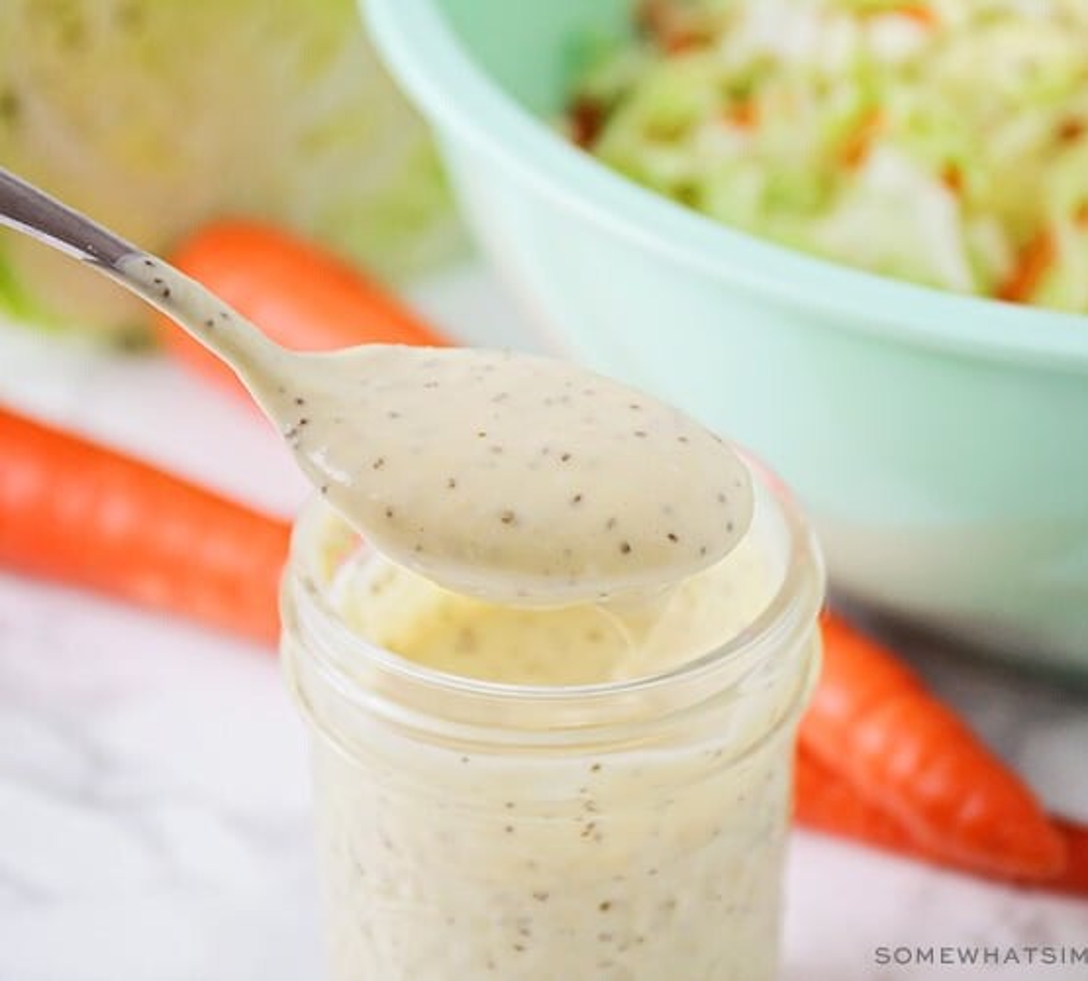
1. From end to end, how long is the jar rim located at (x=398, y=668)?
Probably 2.5 inches.
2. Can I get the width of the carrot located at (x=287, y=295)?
Close to 1.2 inches.
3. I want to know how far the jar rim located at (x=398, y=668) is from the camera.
The camera is 14.3 inches from the jar rim located at (x=398, y=668).
